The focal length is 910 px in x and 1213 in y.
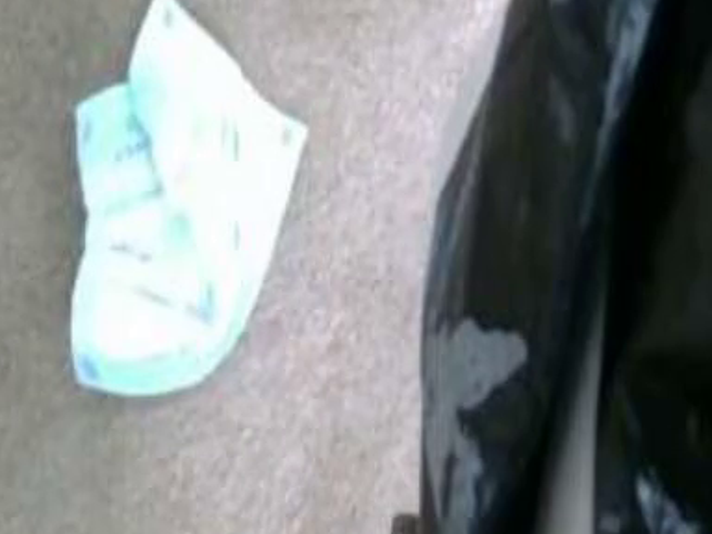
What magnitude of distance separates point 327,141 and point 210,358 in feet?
0.360

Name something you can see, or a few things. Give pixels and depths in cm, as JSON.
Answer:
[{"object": "pale crumpled tissue", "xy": [178, 206], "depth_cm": 40.6}]

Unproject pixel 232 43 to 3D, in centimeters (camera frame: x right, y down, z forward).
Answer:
(-5.5, -7.7, 43.4)

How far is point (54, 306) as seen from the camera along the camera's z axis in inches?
15.01

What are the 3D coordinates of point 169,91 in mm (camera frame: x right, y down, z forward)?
(-78, -56, 405)

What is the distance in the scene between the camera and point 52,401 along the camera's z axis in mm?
382

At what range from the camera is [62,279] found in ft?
1.258

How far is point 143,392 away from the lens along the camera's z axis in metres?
0.406

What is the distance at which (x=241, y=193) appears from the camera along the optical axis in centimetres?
43.0

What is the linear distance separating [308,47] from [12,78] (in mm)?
147

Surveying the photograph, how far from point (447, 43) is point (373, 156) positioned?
0.082 meters

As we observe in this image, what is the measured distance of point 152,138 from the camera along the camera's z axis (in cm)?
40.0

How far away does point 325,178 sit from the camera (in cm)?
47.3

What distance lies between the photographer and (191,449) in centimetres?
42.3

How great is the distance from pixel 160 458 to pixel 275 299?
0.081 meters
